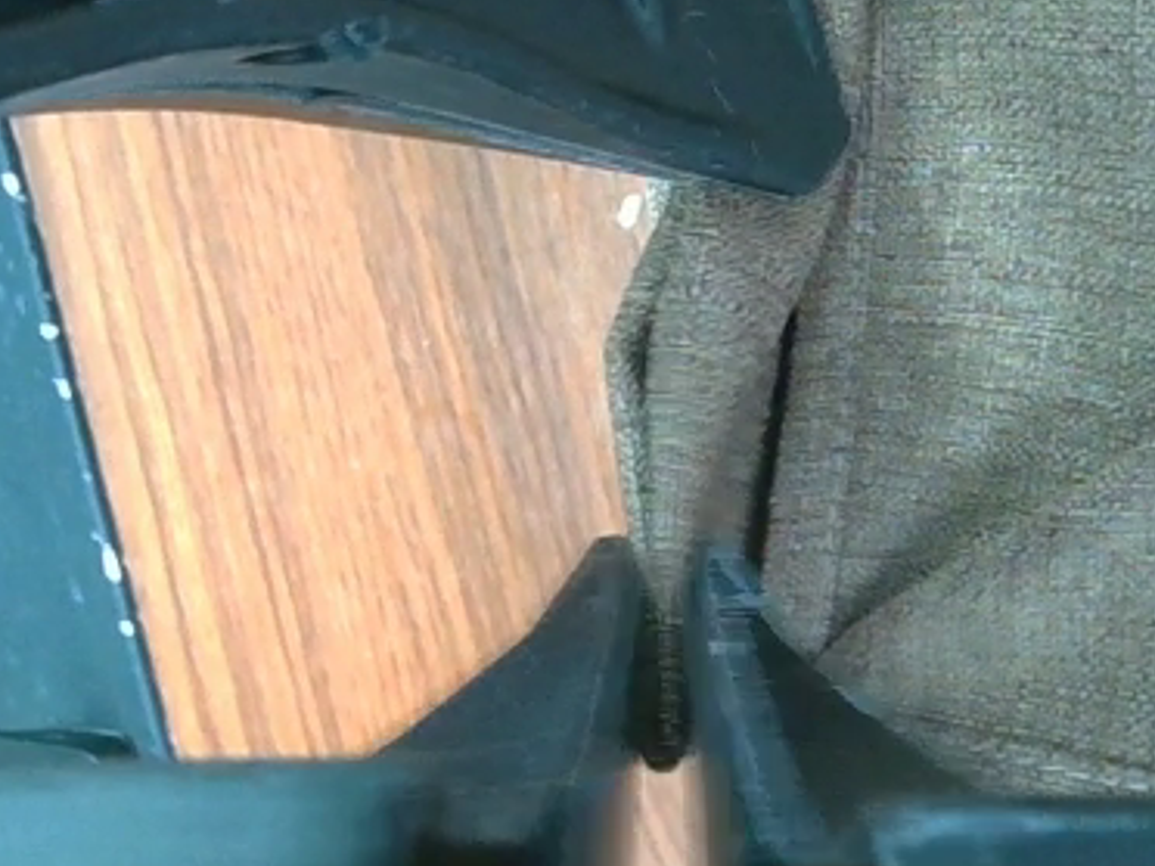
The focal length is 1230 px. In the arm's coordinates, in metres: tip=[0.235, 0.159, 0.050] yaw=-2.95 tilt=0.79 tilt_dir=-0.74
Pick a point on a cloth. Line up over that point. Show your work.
Cloth: pixel (1113, 364)
Where the gripper would land: (767, 496)
Error right in the image: about 0.045 m
Error up in the image: about 0.025 m
Image right, in the arm's axes = (cos(yaw), sin(yaw)) = (cos(-2.95), sin(-2.95)) = (-0.982, -0.190)
Image up, in the arm's axes = (-sin(yaw), cos(yaw)) = (0.190, -0.982)
Move = error right * image right + error up * image up = 0.045 * (-0.982, -0.190) + 0.025 * (0.190, -0.982) = (-0.039, -0.033) m
Goal = tip + move = (0.235, 0.159) + (-0.039, -0.033) = (0.196, 0.126) m
Distance to move = sqrt((-0.039)^2 + (-0.033)^2) = 0.051 m
Lined up before moving (within 0.02 m)? 0.051 >= 0.02, so no
